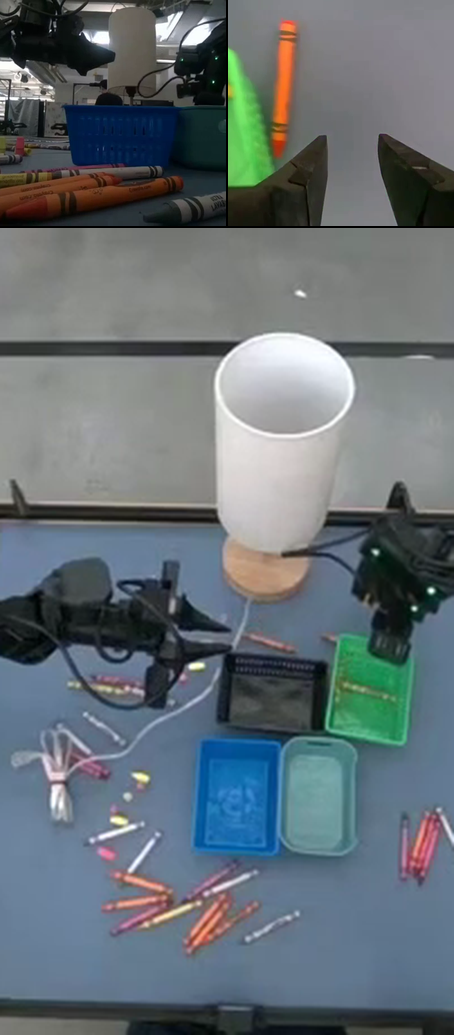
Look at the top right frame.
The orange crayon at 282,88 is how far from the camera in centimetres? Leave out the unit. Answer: 13.9
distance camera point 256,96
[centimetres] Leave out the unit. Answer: 14.2
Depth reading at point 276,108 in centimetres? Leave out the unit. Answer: 14.0
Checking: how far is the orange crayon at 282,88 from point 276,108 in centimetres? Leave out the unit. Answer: 1.5
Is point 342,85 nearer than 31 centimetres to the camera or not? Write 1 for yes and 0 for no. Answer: 1
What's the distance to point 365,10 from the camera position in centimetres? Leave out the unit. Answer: 14.2
